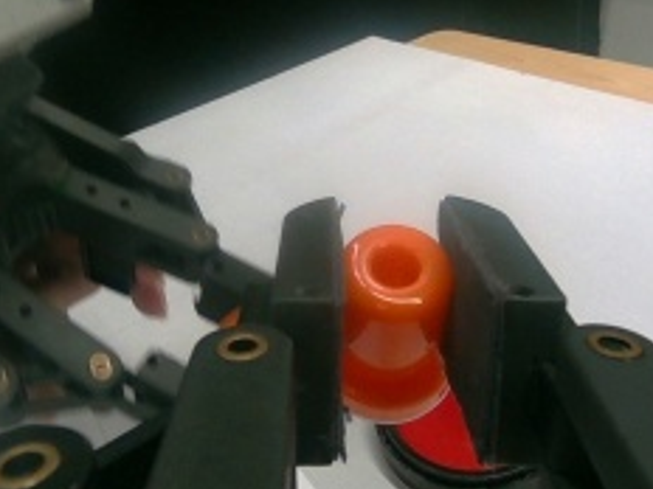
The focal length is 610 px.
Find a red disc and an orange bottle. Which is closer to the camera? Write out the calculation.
Red disc: at (440, 439), depth ≈ 21.3 cm
Orange bottle: at (395, 318), depth ≈ 8.9 cm
Comparison: 8.9 < 21.3
Answer: orange bottle
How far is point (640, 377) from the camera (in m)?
0.063
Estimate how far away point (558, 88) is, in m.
0.460
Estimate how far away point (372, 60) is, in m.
0.573
